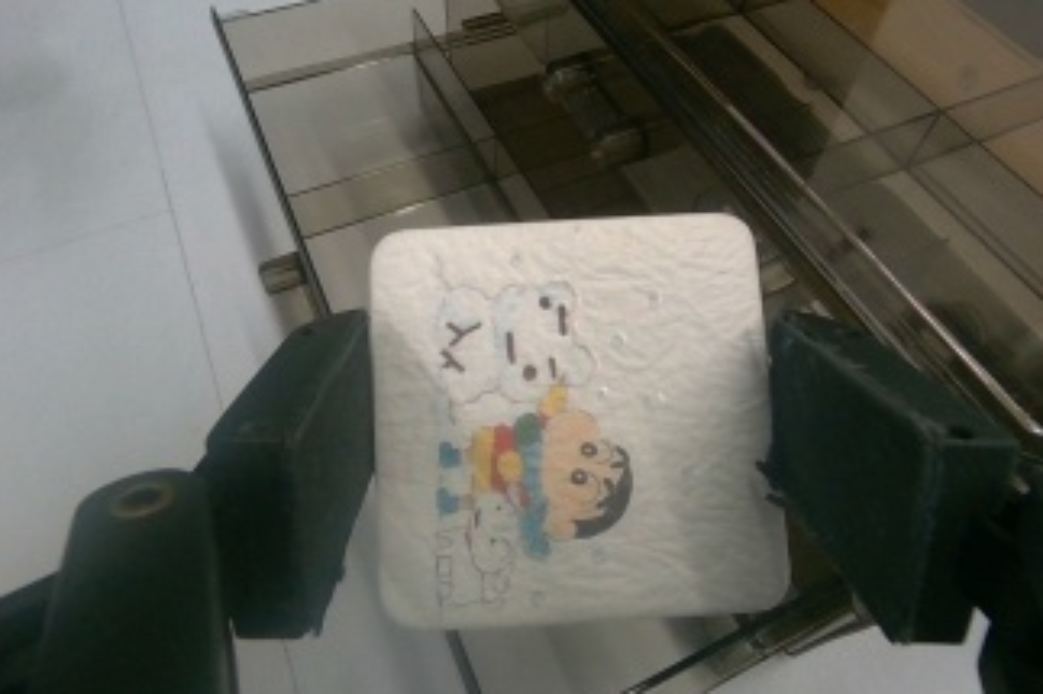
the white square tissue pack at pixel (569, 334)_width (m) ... 0.048
